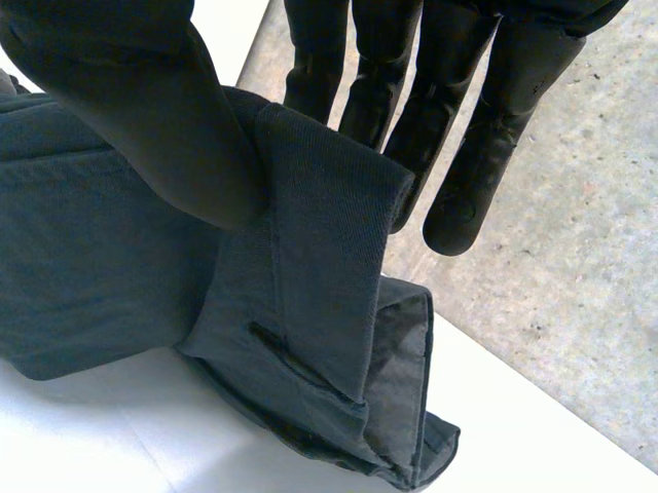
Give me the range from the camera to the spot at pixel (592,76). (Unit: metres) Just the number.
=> 0.567
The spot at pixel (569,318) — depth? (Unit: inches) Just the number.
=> 23.2
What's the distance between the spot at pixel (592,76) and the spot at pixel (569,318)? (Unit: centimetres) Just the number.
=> 34.9
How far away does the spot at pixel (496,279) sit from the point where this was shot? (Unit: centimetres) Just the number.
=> 64.4
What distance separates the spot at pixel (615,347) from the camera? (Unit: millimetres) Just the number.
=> 561
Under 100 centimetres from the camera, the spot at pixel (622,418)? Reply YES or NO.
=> YES.
